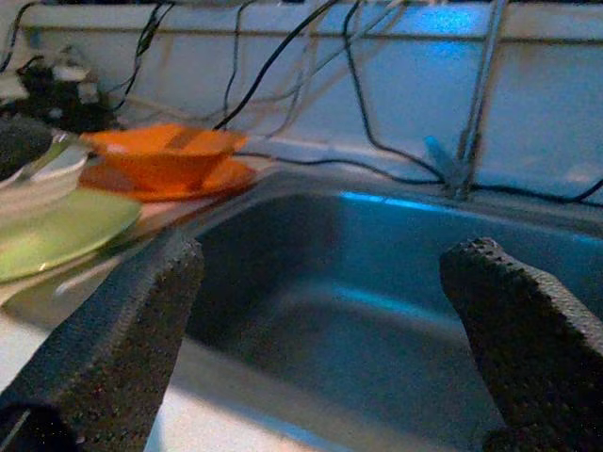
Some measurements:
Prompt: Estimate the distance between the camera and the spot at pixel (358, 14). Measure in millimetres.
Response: 478 millimeters

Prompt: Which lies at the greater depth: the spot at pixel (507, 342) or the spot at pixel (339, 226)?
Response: The spot at pixel (339, 226)

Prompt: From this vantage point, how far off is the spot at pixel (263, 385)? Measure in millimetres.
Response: 188 millimeters

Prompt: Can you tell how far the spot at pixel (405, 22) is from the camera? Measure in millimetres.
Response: 465 millimeters

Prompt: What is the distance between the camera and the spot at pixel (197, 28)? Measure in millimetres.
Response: 585 millimeters

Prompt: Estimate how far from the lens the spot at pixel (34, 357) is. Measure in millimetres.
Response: 55 millimeters

